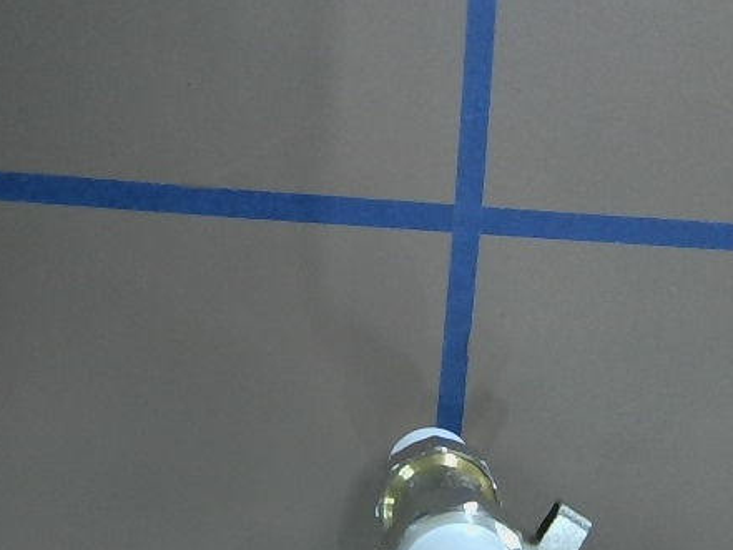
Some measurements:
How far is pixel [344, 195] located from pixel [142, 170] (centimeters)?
About 7.0 centimeters, straight-line.
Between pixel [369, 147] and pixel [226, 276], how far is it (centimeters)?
roughly 6.8 centimeters
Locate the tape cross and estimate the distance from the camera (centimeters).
[459, 216], 27.3 centimeters
